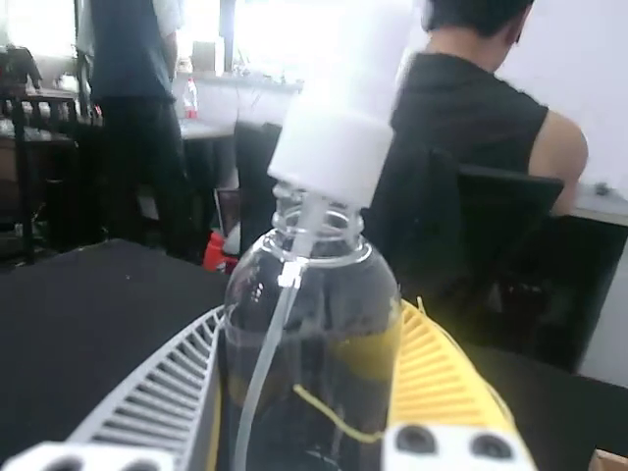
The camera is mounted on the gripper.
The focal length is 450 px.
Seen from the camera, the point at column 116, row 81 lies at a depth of 1368 mm.
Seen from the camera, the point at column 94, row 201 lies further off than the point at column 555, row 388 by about 1638 mm.
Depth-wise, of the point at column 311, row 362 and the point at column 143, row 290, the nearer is the point at column 311, row 362.
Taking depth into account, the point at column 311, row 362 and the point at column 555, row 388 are 363 mm apart.
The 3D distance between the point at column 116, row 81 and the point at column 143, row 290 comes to 1141 mm.
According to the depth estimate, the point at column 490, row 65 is 668 mm from the camera.
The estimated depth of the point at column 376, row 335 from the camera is 96 mm.
